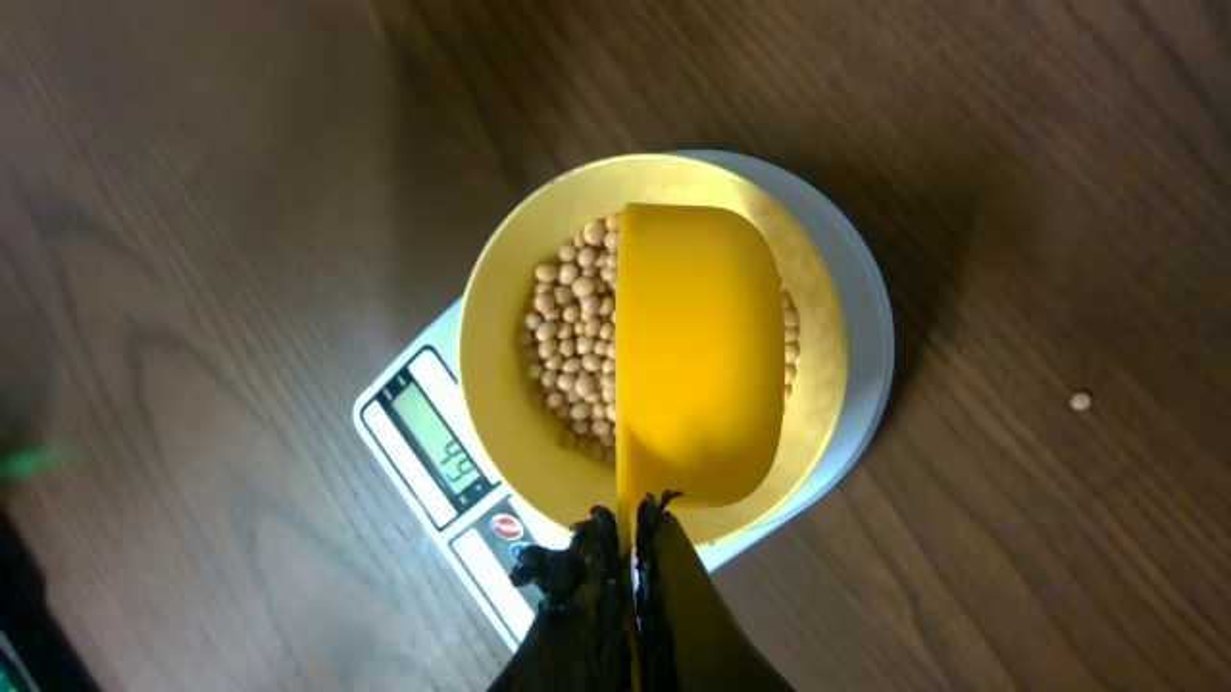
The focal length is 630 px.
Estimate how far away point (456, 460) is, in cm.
27.6
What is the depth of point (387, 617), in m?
0.308
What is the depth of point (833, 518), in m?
0.253
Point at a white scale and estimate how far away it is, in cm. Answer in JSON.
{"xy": [412, 421], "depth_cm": 28.1}
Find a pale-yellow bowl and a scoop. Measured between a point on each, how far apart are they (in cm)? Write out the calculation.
Pale-yellow bowl: pixel (562, 481), depth ≈ 21.0 cm
Scoop: pixel (699, 306), depth ≈ 11.5 cm
Offset across the image ≈ 6.2 cm
Depth offset = 21.0 − 11.5 = 9.5 cm
Total distance = √(offset across the image² + depth offset²) = √(6.2² + 9.5²) = 11.3 cm
